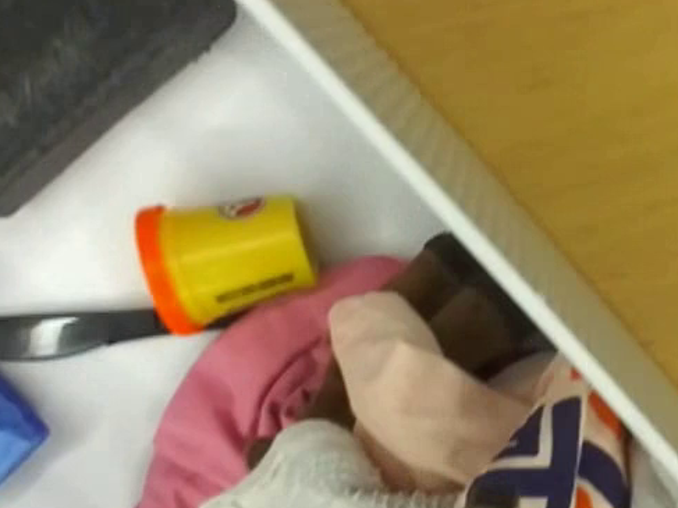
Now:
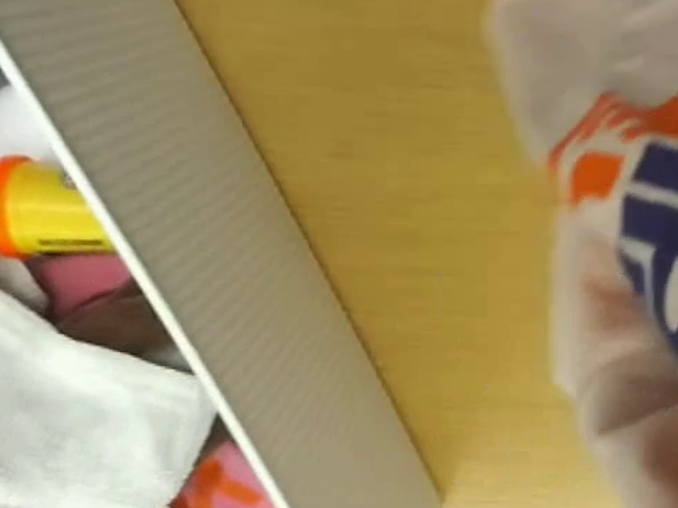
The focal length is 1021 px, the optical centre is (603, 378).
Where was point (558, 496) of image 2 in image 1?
out of view
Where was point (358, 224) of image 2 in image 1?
[575, 168]
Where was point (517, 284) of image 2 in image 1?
out of view
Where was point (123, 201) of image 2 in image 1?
[390, 119]
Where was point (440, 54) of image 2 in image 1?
out of view
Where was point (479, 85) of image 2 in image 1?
out of view
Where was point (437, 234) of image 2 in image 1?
[674, 147]
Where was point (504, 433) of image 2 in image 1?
out of view
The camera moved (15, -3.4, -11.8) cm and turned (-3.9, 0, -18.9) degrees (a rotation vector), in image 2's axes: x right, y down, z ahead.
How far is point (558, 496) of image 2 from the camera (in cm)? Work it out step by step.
Match in image 1: out of view, so can't triangulate
Depth by eye ≈ 60.2 cm
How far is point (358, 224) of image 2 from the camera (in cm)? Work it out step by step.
Match in image 1: (575, 168)
Lens distortion: small
With the camera's turn undone = (575, 168) rotated by (3.9, 0, 18.9) degrees = (657, 98)
Shift in x = 657 - 358 = 299 px
Pixels from centre = 657 - 603 = 54 px
Depth = (focal length * move right - pixels from centre * move ahead) / shift = (1021 * 15 - 54 * (-11.8)) / 299 = (15315 - (-637.2)) / 299 = 15952.2 / 299 = 53.4 cm
